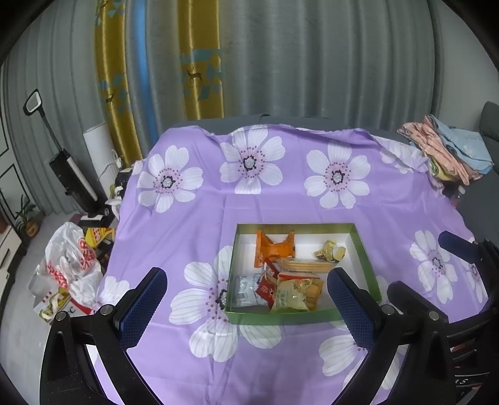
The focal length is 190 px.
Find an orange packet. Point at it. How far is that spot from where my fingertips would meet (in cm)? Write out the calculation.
Where the fingertips would meet: pixel (247, 262), depth ≈ 13.1 cm
Orange packet: pixel (274, 249), depth ≈ 37.7 cm
Ahead = object depth - fingertip depth = 37.7 - 13.1 = 24.6 cm
Right of the fingertips ≈ 5.5 cm
Down from the fingertips ≈ 3.8 cm
Total distance = √(ahead² + right² + down²) = √(24.6² + 5.5² + 3.8²) = 25.5 cm
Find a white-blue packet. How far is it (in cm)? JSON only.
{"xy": [246, 288], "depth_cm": 32.1}
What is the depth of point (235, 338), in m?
0.283
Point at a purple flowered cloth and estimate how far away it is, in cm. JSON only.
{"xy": [274, 202], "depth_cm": 57.0}
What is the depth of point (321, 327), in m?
0.286
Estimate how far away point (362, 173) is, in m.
0.552
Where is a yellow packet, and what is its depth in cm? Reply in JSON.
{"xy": [296, 294], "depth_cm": 28.3}
